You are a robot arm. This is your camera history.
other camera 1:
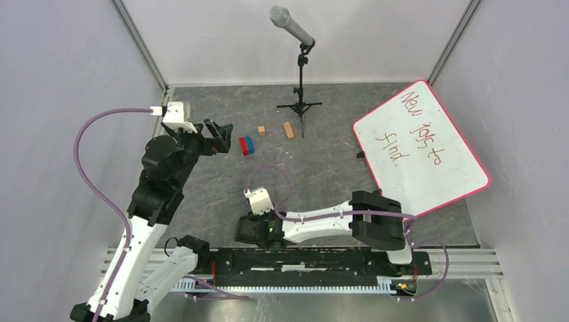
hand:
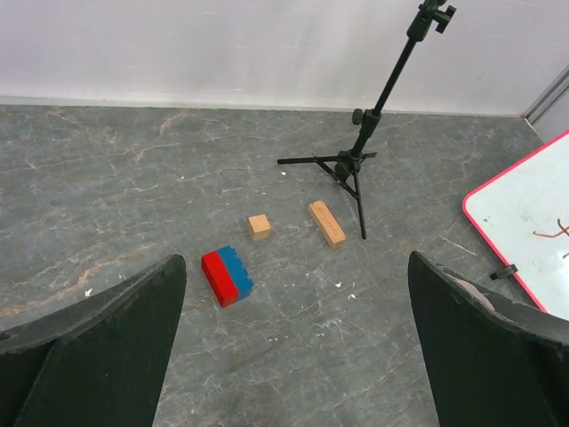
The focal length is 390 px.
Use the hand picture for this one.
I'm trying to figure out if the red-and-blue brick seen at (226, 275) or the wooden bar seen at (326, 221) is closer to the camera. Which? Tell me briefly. The red-and-blue brick is the nearer one.
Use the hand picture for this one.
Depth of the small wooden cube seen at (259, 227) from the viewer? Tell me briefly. Roughly 52.9 centimetres from the viewpoint.
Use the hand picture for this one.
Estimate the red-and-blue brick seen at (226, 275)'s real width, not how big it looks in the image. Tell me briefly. Best guess: 4.6 centimetres.
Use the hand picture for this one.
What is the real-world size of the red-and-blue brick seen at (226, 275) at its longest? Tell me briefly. 7.0 centimetres.
